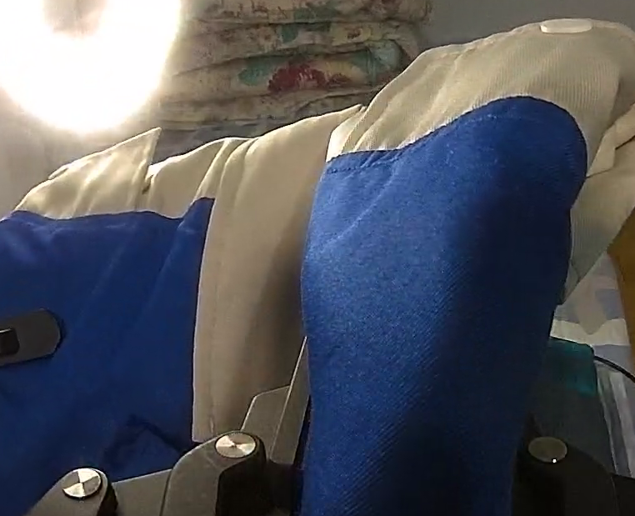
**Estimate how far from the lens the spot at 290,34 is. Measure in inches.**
The depth is 36.7 in.

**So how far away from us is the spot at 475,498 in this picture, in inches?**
About 2.7 in.

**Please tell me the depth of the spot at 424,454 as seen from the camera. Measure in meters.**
I'd say 0.071 m.

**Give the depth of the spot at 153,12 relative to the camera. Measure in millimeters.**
Its depth is about 476 mm.

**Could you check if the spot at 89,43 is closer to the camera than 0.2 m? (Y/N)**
N.

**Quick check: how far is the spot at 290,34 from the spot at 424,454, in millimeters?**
Roughly 979 mm in a straight line.

